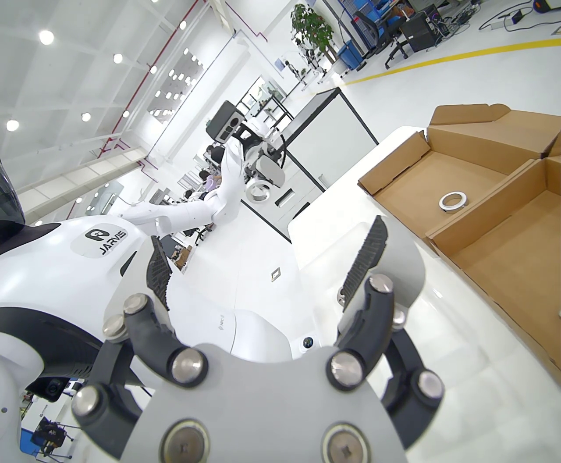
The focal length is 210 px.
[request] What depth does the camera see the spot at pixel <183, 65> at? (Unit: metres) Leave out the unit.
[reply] 5.15
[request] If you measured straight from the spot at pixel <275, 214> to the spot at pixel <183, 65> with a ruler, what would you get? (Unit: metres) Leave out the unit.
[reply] 6.01
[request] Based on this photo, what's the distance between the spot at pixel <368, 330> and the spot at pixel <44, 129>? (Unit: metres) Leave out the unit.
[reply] 6.00
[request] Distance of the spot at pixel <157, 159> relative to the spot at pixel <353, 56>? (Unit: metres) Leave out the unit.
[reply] 5.48
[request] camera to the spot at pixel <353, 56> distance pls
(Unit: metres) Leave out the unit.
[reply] 3.98
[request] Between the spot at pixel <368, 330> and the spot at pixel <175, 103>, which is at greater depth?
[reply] spot at pixel <175, 103>
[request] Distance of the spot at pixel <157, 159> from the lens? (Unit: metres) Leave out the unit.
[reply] 5.99
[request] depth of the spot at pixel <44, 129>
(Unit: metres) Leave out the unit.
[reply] 3.82
